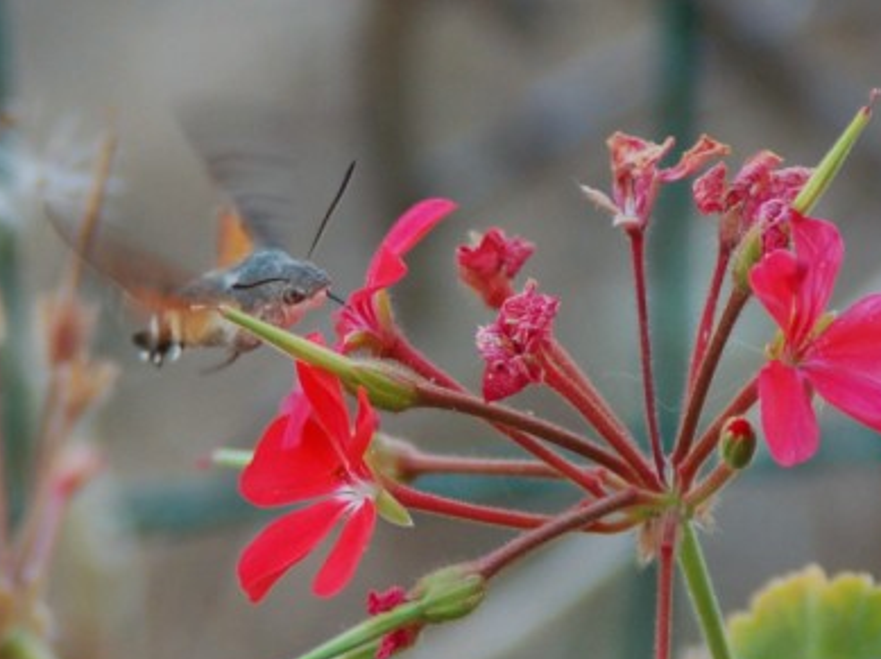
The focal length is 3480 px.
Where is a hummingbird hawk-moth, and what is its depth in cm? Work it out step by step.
Position in the image: (232, 272)
Edge pixels: (134, 343), (354, 166)
Size in pixels = √((354 - 134)² + (343 - 166)²) = 282 px
Physical size ≈ 4.2 cm
Depth = focal length · physical size / size in pixels = 3480 · 4.2 / 282 = 51.8 cm
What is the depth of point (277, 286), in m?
0.478
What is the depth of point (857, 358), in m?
0.435
